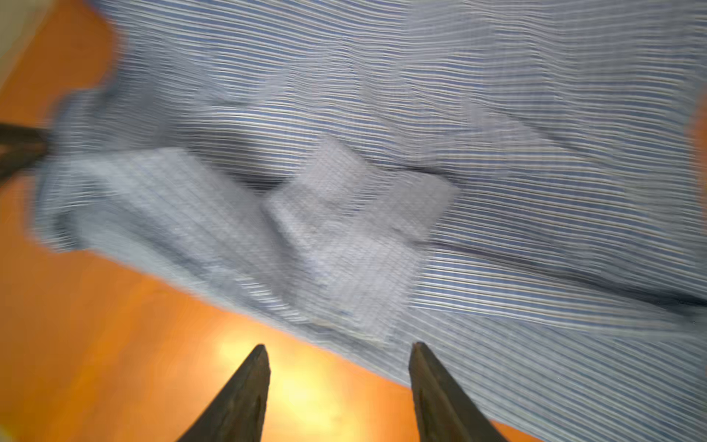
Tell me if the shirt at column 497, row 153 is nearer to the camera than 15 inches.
Yes.
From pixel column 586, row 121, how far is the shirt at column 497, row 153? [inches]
3.4 inches.
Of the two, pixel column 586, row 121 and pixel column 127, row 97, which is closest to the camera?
Pixel column 586, row 121.
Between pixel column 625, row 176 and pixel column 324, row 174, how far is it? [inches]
10.9 inches.
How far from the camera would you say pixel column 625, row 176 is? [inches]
8.9 inches.
